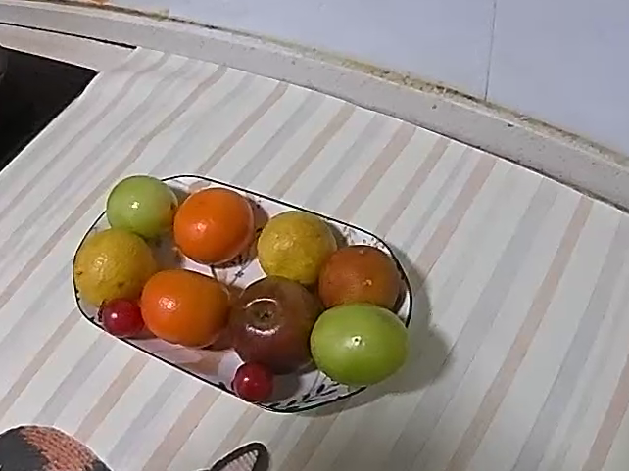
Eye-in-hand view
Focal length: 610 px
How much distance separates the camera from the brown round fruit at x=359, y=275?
Around 395 mm.
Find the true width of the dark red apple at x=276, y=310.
Around 52 mm.
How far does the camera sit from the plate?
Around 412 mm.
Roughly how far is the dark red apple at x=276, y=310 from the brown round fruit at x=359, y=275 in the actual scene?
Around 58 mm.
